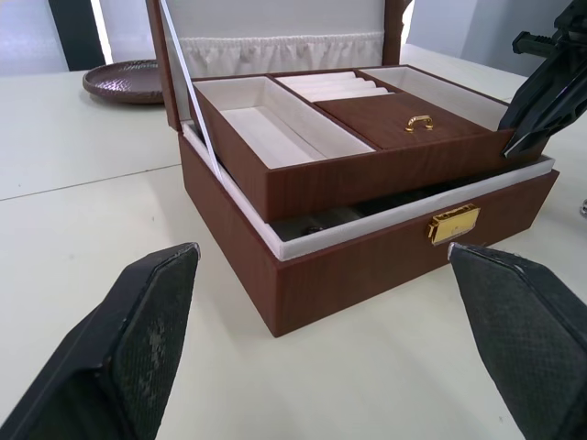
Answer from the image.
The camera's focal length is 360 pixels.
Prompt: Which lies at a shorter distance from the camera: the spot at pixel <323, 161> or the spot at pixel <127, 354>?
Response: the spot at pixel <127, 354>

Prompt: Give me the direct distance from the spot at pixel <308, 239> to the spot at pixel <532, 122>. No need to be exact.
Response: 16 cm

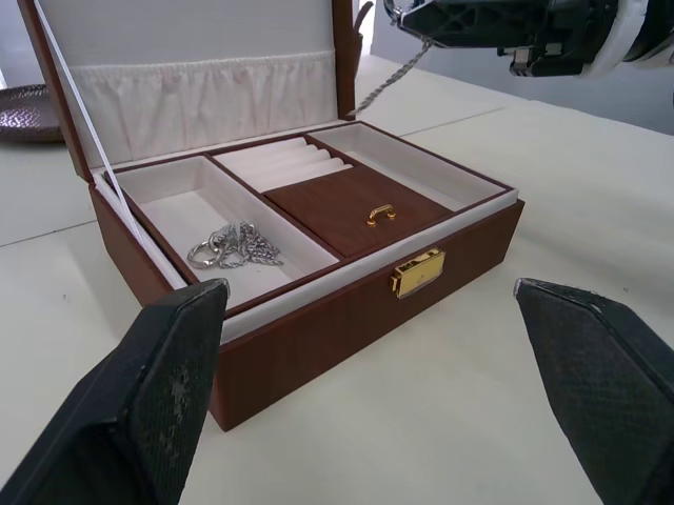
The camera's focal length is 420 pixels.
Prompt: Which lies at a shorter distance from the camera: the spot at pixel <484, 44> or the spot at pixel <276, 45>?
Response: the spot at pixel <484, 44>

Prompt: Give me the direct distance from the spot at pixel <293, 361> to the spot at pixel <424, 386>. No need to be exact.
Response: 7 cm

